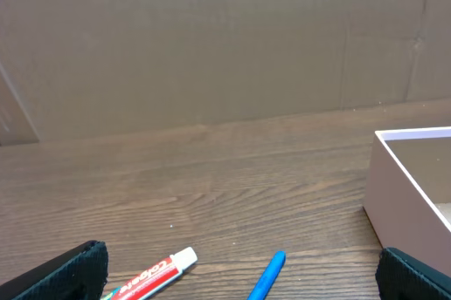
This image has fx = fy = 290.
Question: When swapping the toothpaste tube and the slim blue plastic handle, which object travels toward the left of the frame: the toothpaste tube or the slim blue plastic handle?
Answer: the slim blue plastic handle

Question: Tap the toothpaste tube on its side nearest the slim blue plastic handle. Does it scoot left or right as the camera sees it?
Answer: left

